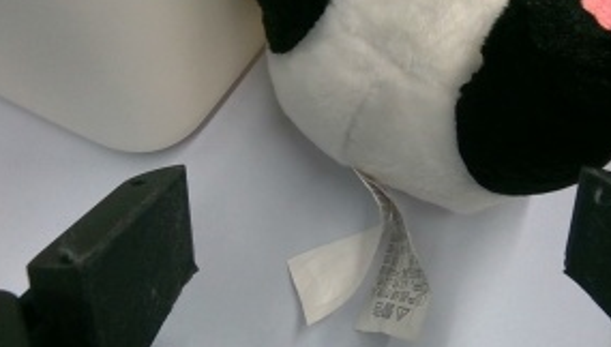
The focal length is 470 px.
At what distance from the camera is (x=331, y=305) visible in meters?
0.195

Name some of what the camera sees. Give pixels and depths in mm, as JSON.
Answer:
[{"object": "sewn-in label", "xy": [389, 277], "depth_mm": 199}]

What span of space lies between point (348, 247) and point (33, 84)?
143mm

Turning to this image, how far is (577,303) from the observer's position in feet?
0.624

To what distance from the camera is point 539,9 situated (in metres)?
0.108

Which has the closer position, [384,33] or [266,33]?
[384,33]

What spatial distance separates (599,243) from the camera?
0.275 feet

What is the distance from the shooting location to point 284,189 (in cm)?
21.9

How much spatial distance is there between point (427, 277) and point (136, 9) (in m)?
0.151

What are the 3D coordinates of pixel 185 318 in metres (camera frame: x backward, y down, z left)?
(-0.195, 0.059, 0.048)

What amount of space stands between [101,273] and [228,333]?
0.132 meters

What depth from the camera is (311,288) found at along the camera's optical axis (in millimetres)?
198

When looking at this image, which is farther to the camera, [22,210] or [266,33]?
[22,210]

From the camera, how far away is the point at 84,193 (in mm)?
221

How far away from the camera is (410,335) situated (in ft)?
0.599

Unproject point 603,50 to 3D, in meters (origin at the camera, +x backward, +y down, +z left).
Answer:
(-0.100, -0.028, -0.068)

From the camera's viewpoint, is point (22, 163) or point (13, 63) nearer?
point (13, 63)

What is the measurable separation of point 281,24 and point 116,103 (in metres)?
0.068
